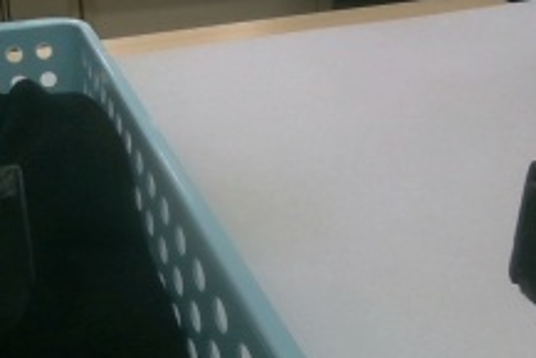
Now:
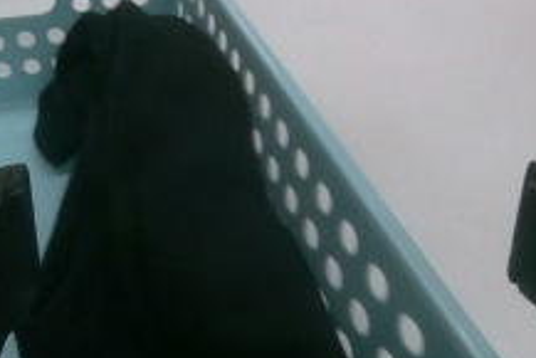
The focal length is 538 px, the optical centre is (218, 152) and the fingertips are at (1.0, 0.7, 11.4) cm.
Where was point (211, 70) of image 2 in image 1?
[97, 136]
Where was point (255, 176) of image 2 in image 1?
[138, 233]
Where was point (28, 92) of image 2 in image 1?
out of view
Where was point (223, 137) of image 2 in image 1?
[100, 195]
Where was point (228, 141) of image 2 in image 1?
[105, 200]
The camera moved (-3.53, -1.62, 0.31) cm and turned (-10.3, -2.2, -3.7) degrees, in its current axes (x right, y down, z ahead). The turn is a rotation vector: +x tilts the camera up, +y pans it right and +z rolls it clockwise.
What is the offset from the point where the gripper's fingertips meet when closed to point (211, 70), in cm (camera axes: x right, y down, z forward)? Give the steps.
Same point in image 1: (97, 136)
Lens distortion: small
With the camera's turn undone = (97, 136) rotated by (10.3, 2.2, 3.7) degrees = (120, 31)
Parallax in x = 120 - 211 = -91 px
Pixels from centre = 120 - 218 = -98 px
Depth = (focal length * move right - pixels from centre * move ahead) / parallax = (538 * (-3.53) - (-98) * 0.31) / (-91) = (-1899.14 - (-30.38)) / (-91) = -1868.76 / (-91) = 20.5 cm
Right of the camera = (x - centre x) * depth / focal length = (211 - 218) * 20.5 / 538 = -0.3 cm
Down from the camera = (y - centre y) * depth / focal length = (70 - 152) * 20.5 / 538 = -3.1 cm
Offset = (right, down, depth) - fingertips = (-0.3, -3.1, 20.5) - (1.0, 0.7, 11.4) = (-1.3, -3.8, 9.1) cm
If I closed now, would that point be between the fingertips? no
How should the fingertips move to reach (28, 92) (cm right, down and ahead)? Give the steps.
Same point in image 1: out of view, so can't triangulate
Depth: about 28.8 cm
Right of the camera = (x - centre x) * depth / focal length = (28 - 218) * 28.8 / 538 = -10.2 cm
Down from the camera = (y - centre y) * depth / focal length = (92 - 152) * 28.8 / 538 = -3.2 cm
Offset = (right, down, depth) - fingertips = (-10.2, -3.2, 28.8) - (1.0, 0.7, 11.4) = (-11.2, -3.9, 17.4) cm
If I closed now, would that point be between the fingertips? no
